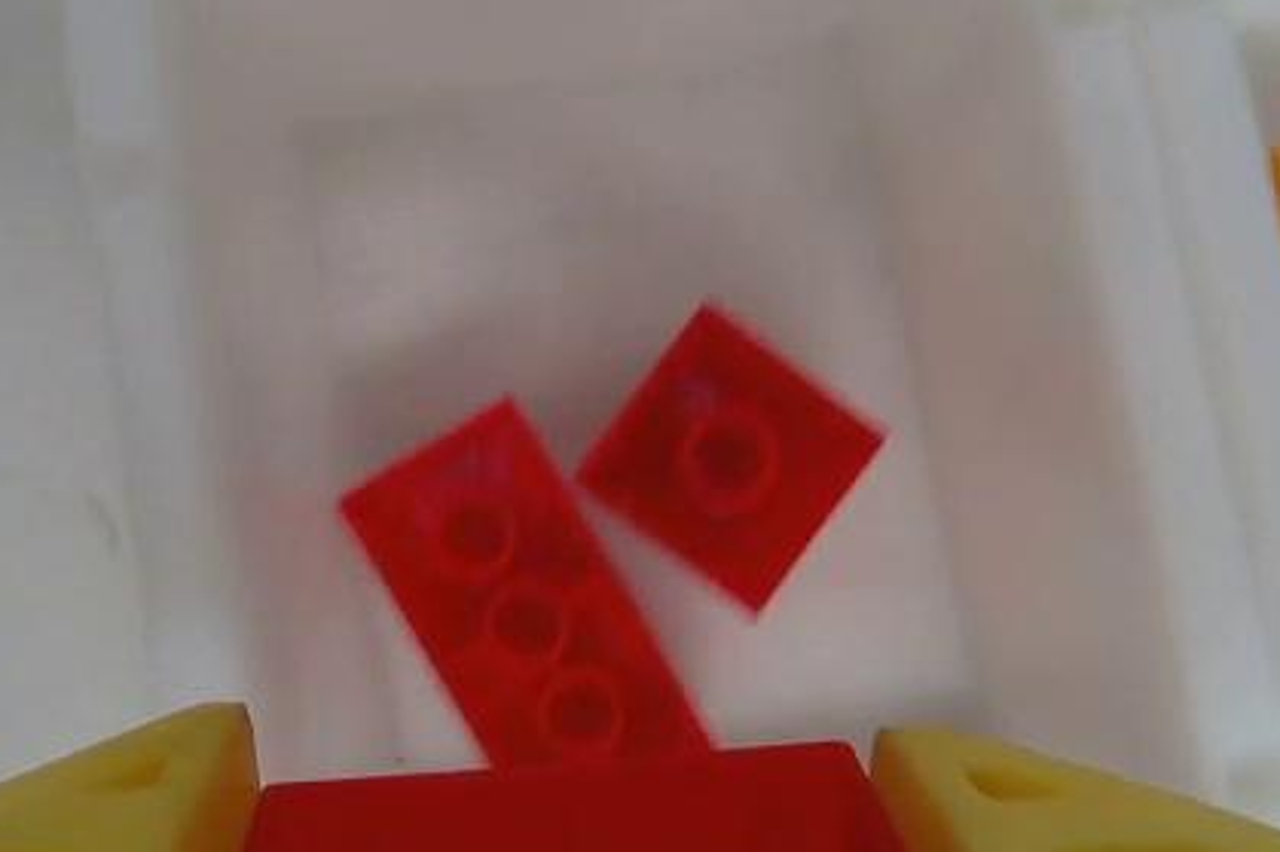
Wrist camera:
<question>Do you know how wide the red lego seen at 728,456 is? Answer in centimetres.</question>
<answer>3.1</answer>
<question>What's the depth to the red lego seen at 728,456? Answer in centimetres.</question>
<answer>16.6</answer>
